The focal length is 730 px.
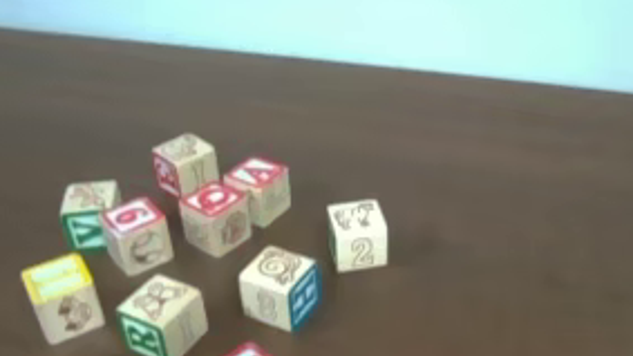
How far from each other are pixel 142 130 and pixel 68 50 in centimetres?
19.4

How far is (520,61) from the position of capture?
0.64 metres

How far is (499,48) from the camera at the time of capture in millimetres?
639

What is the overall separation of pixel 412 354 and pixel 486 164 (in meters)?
0.20

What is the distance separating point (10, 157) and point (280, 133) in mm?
199

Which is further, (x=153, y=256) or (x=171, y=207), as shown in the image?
(x=171, y=207)

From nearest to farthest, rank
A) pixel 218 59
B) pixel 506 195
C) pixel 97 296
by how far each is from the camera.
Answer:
pixel 97 296 < pixel 506 195 < pixel 218 59

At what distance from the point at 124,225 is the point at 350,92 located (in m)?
0.27

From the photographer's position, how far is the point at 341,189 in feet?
1.68

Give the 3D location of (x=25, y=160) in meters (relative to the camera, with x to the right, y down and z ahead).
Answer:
(-0.210, -0.012, 0.564)

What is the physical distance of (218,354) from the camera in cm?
38.6

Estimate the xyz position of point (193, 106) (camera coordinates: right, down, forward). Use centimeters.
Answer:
(-10.0, -5.9, 62.8)

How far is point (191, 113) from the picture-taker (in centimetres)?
61.6

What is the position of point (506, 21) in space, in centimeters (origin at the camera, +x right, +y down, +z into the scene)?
(16.7, -13.6, 62.4)

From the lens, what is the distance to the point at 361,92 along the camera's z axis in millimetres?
637

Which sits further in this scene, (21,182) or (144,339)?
(21,182)

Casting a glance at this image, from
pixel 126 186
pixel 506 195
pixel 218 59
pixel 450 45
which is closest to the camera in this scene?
pixel 506 195

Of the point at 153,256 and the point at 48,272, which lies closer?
the point at 48,272

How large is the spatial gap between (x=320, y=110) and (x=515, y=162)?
0.17 meters

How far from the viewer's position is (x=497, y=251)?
0.45 m

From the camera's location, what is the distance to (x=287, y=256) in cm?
39.9

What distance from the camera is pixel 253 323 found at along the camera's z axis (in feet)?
1.33
